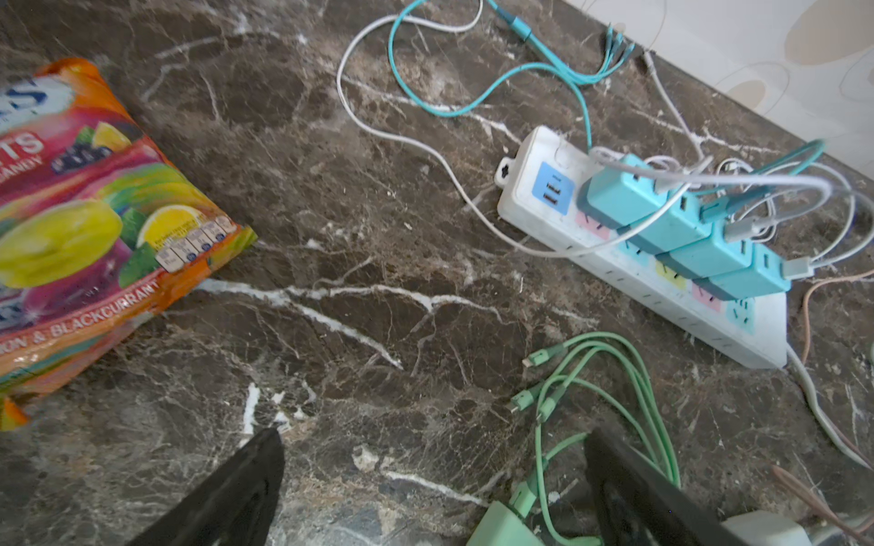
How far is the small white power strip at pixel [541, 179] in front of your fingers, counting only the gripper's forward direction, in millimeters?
Roughly 188 millimeters ahead of the tips.
